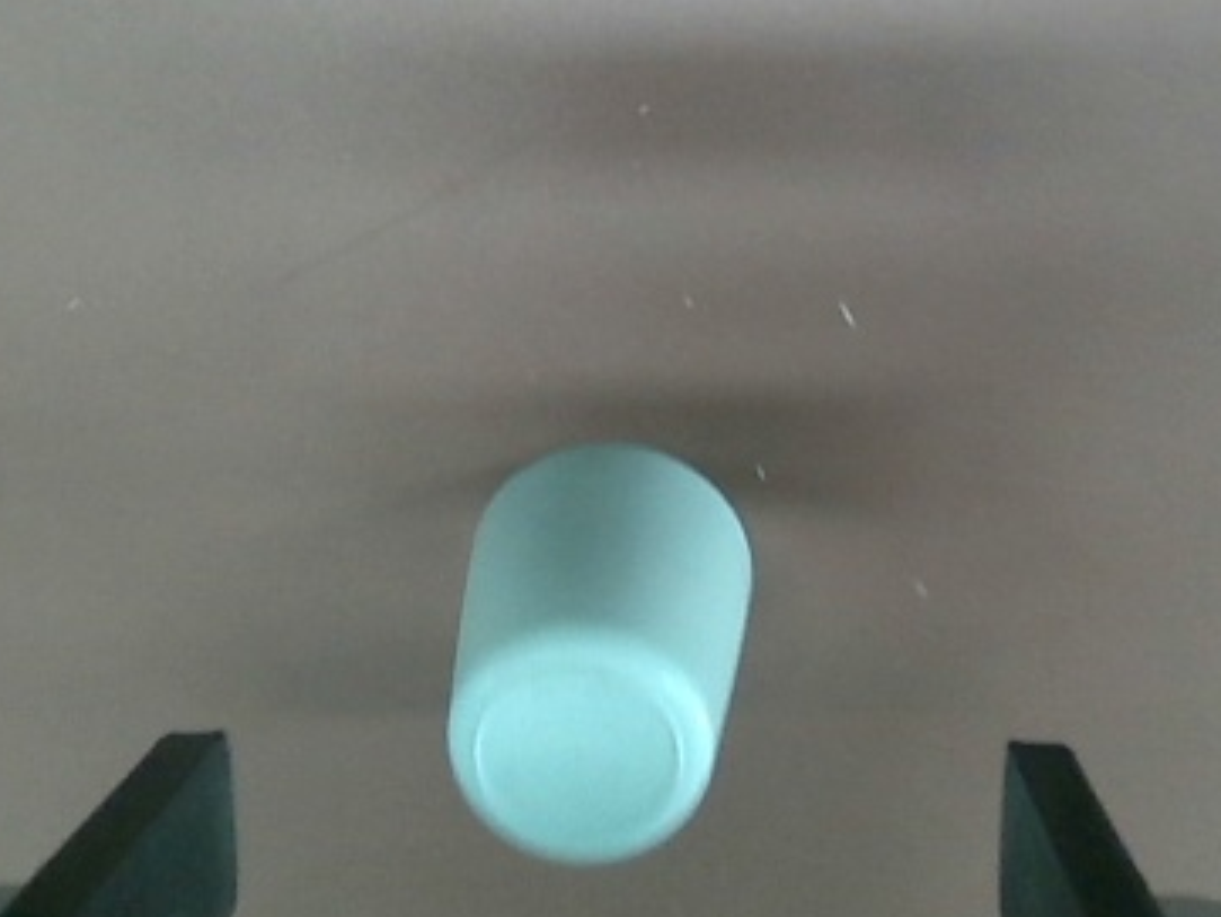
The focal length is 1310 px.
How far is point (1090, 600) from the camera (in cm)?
35.2
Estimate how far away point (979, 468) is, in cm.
34.2
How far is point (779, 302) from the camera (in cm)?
33.0
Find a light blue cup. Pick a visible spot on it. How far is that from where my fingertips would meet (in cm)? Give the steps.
Where the fingertips would meet: pixel (632, 773), depth ≈ 16.4 cm
Light blue cup: pixel (610, 560), depth ≈ 29.4 cm
Ahead = object depth - fingertip depth = 29.4 - 16.4 = 13.0 cm
Right of the fingertips ≈ -1.3 cm
Down from the fingertips ≈ -0.1 cm
Total distance = √(ahead² + right² + down²) = √(13.0² + (-1.3)² + (-0.1)²) = 13.1 cm
